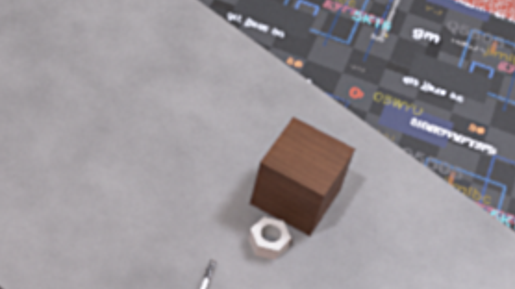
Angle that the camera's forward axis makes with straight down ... 40 deg
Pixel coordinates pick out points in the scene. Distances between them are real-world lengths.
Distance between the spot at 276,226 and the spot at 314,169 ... 5 centimeters
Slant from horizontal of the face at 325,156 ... 0 deg
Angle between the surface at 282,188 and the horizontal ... 90 deg
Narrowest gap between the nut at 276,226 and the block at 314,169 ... 1 centimeter
